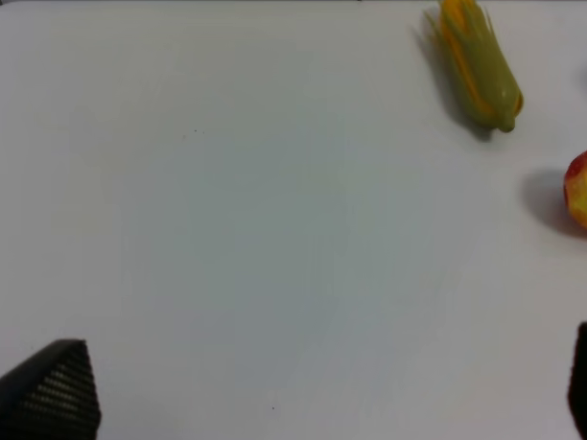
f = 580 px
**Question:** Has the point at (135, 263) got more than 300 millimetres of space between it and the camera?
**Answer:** yes

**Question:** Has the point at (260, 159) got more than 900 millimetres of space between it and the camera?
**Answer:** no

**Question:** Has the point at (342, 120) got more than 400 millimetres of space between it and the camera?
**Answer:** yes

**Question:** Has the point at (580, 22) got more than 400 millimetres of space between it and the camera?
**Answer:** yes

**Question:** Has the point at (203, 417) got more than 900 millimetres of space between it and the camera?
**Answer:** no

